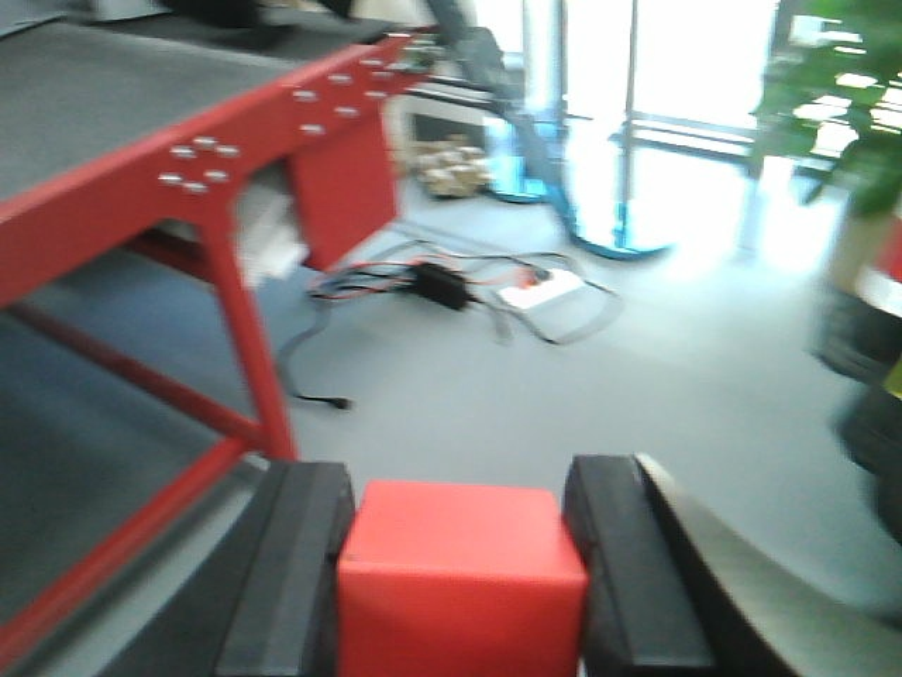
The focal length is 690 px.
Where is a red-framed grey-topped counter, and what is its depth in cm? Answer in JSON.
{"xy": [169, 155], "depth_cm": 89.6}
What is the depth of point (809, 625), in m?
0.069
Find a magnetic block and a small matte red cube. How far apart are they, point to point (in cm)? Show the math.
Magnetic block: at (461, 571), depth: about 9.0 cm
Small matte red cube: at (461, 600), depth: about 9.0 cm
Offset across the image: about 0.4 cm
Depth offset = 9.0 - 9.0 = 0.0 cm
Total distance = sqrt(offset across the image^2 + depth offset^2) = sqrt(0.4^2 + 0.0^2) = 0.4 cm
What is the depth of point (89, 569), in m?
1.146
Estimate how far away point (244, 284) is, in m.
1.063
